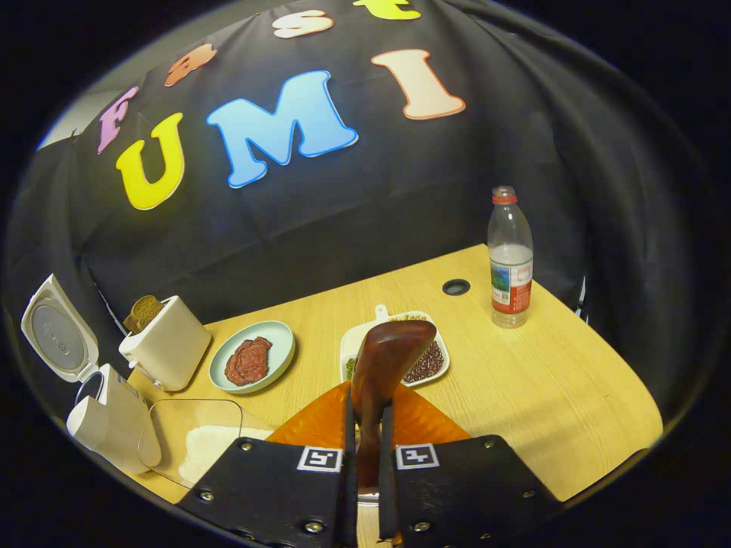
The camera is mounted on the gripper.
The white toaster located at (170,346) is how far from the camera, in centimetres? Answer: 38.3
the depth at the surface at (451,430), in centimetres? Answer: 7.7
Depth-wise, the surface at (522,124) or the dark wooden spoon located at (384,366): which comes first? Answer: dark wooden spoon located at (384,366)
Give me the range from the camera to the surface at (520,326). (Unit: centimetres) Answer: 31.0
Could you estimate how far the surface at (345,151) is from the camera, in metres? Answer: 0.496
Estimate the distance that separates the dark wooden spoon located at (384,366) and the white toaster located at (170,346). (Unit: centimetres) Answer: 54.1
